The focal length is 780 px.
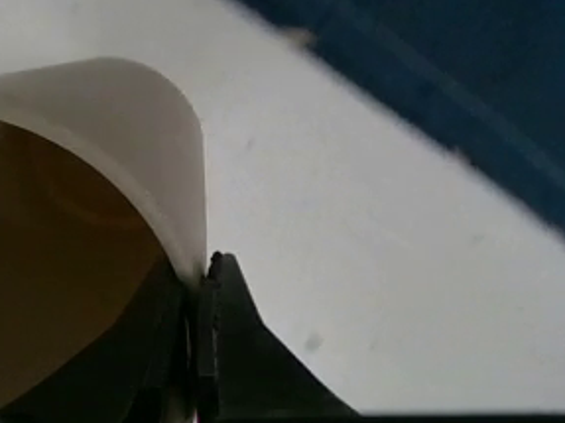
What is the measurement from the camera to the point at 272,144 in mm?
331

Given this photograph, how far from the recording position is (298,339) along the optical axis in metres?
0.348

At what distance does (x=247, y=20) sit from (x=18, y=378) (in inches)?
7.64

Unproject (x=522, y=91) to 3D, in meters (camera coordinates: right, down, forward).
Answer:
(0.099, -0.050, 0.327)

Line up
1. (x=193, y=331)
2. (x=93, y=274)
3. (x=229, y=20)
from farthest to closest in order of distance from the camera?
(x=229, y=20) > (x=93, y=274) > (x=193, y=331)

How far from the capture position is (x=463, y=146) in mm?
331

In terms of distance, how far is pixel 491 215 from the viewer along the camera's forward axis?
0.339m

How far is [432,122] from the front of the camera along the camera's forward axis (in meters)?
0.329

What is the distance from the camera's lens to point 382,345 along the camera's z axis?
1.146 feet

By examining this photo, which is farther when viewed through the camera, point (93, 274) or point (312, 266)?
point (312, 266)

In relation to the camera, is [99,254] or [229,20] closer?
[99,254]

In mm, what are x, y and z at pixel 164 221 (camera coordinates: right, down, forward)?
(-20, 2, 128)

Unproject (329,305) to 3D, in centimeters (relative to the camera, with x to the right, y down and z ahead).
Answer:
(2.0, 4.1, 34.5)

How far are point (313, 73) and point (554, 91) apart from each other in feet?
0.327

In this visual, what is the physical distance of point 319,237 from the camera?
0.339m

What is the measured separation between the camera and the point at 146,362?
92mm

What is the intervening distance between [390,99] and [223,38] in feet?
0.244

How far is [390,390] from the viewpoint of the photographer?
35.3cm

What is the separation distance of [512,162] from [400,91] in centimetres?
5.6

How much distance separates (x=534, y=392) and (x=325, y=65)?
171 mm

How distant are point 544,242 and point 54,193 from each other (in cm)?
21.2

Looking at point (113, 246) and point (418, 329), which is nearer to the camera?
point (113, 246)

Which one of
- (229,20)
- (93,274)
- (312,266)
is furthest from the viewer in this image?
(312,266)
